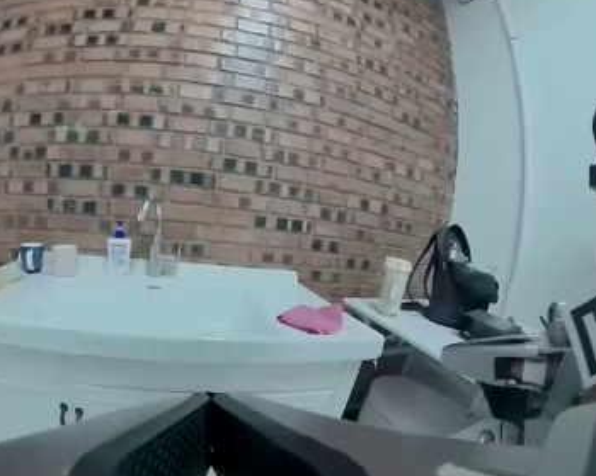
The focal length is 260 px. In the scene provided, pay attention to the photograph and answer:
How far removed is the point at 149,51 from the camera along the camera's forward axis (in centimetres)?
70.7

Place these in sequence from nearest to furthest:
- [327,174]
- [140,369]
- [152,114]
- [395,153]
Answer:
[140,369], [152,114], [327,174], [395,153]

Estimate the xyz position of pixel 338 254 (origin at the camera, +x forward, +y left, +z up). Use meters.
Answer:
(1.111, -0.167, -0.066)

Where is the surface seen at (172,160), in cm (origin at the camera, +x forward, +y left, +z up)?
(78.4, 40.2, 27.3)

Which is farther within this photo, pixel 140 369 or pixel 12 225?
pixel 12 225

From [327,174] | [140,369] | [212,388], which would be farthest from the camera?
[327,174]

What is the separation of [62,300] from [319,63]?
3.971 feet

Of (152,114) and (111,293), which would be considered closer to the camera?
(111,293)

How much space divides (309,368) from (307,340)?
9.6 cm

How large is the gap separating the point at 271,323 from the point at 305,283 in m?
0.507

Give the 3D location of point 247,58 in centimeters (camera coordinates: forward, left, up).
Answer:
(86.7, 14.4, 67.1)

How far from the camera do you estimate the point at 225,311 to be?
1.853 ft

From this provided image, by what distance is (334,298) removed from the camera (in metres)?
1.132

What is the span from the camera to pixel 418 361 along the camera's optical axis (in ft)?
4.392

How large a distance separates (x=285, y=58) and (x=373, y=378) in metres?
1.408

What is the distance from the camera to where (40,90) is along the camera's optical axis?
0.542 metres

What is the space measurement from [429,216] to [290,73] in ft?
3.088

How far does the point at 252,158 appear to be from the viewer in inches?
35.76

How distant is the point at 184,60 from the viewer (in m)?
0.767

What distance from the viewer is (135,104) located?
2.320ft

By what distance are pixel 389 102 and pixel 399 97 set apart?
0.082 meters

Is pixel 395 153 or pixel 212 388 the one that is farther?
pixel 395 153

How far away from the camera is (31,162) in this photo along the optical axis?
0.556 meters
